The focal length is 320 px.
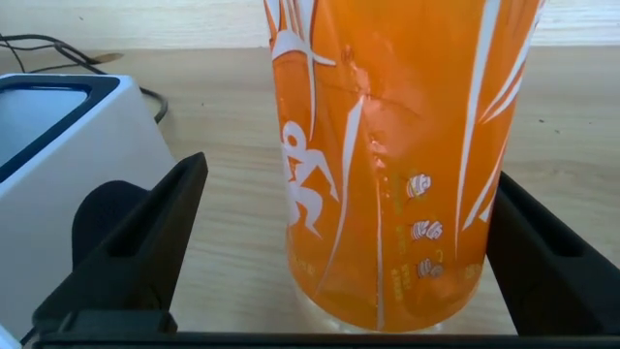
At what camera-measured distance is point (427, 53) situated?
0.061 m

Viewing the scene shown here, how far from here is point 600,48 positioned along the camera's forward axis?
0.342m

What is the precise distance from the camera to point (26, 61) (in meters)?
0.454

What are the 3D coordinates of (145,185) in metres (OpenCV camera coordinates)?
(-0.086, 0.005, 0.166)

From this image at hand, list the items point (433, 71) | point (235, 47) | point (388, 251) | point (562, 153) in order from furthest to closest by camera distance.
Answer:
1. point (235, 47)
2. point (562, 153)
3. point (388, 251)
4. point (433, 71)

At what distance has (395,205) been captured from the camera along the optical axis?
0.077m

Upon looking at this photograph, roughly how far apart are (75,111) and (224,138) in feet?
0.393

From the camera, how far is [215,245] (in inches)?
6.55

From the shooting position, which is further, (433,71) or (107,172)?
(107,172)

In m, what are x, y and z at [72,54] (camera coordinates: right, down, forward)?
(-0.361, -0.185, 0.474)

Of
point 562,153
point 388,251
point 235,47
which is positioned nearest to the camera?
point 388,251

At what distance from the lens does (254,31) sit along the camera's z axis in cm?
43.9

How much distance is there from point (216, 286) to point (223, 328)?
2.1 centimetres

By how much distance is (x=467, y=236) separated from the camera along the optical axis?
84 mm

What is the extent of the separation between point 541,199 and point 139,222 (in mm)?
198

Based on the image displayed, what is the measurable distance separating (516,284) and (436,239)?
0.027 m

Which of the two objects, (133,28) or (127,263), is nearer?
(127,263)

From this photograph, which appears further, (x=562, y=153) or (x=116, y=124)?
(x=562, y=153)

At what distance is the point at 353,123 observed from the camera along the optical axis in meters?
0.071

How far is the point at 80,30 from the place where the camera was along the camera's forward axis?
495 mm

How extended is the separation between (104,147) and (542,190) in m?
0.230

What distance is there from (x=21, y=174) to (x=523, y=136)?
0.278 m

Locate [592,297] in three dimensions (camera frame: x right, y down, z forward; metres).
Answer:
(0.058, 0.025, 0.066)
